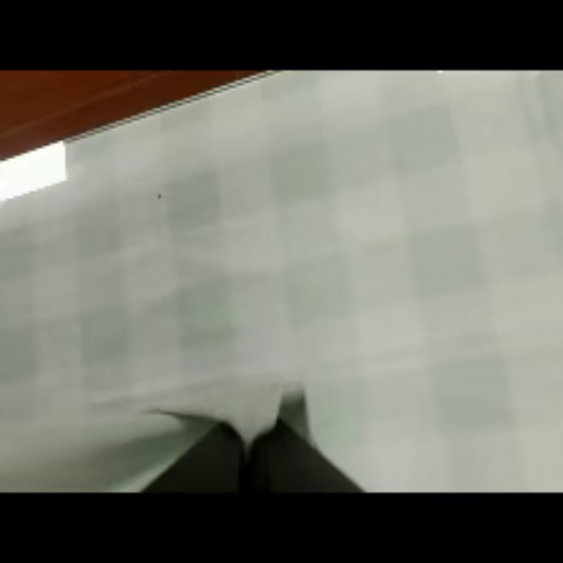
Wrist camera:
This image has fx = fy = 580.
### I'd like the distance from the camera to the spot at <350, 458>. No need to be exact.
Roughly 34 cm

### Could you check if the spot at <177, 159> is closer to the camera than 100 cm? (yes/no)
Yes

### Is the gap between the camera and the spot at <330, 232> smaller than 57 cm? (yes/no)
Yes

### In terms of distance to the camera, which is greater: the spot at <461, 136> or the spot at <49, 395>?
The spot at <49, 395>

### what depth is the spot at <199, 350> at
No need to be exact.
Roughly 39 cm

